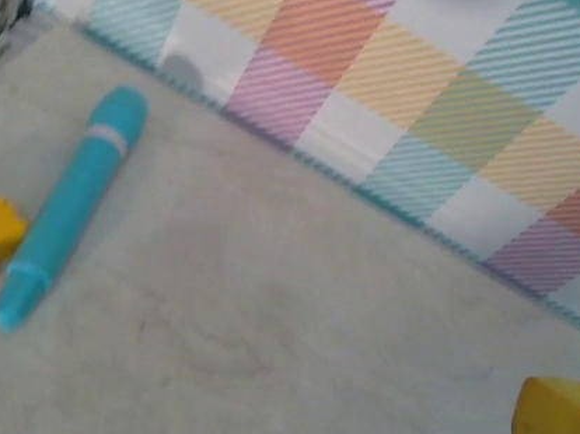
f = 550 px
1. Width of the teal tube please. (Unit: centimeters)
3.3 centimetres
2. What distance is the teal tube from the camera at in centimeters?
45.5 centimetres
